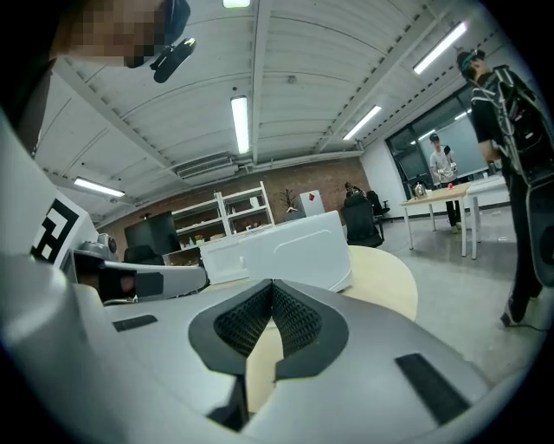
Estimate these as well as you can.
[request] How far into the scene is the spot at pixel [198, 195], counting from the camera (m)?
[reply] 3.210
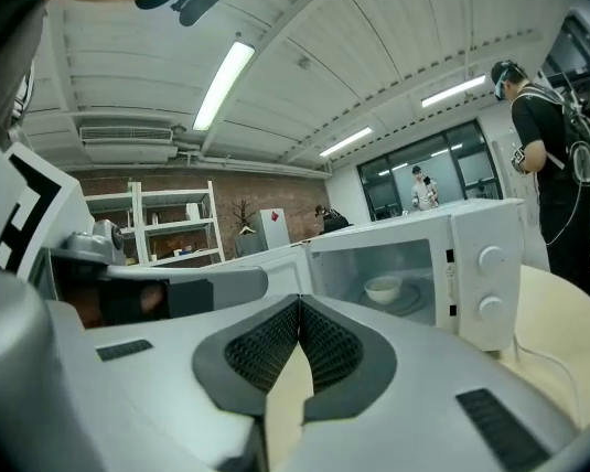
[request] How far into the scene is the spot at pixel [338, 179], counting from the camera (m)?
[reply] 4.885
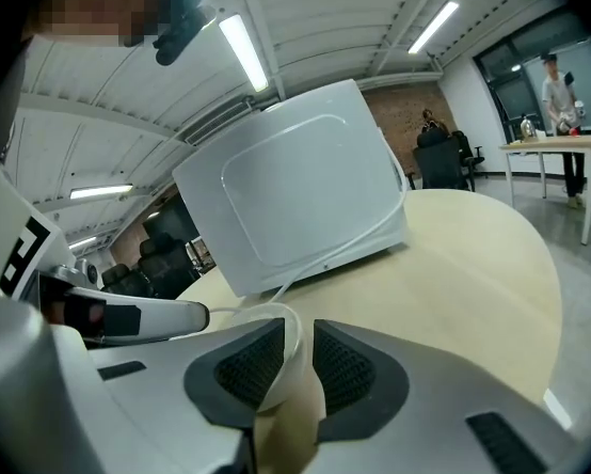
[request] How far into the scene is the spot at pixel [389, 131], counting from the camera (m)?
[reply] 2.661
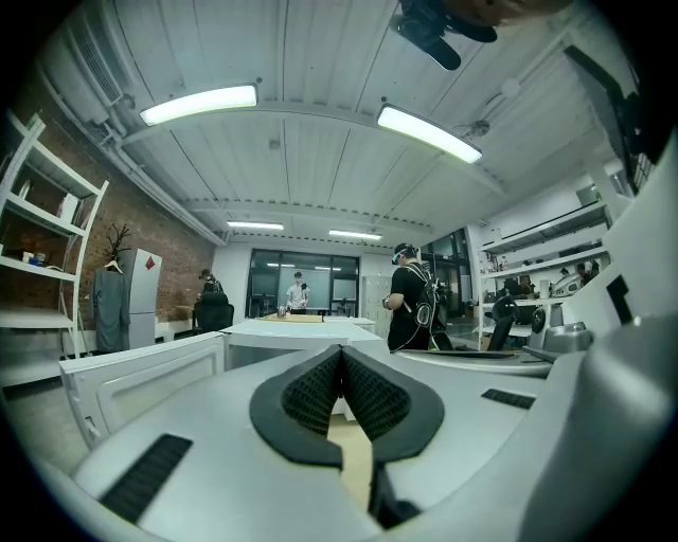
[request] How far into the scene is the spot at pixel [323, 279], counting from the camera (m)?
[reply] 5.007
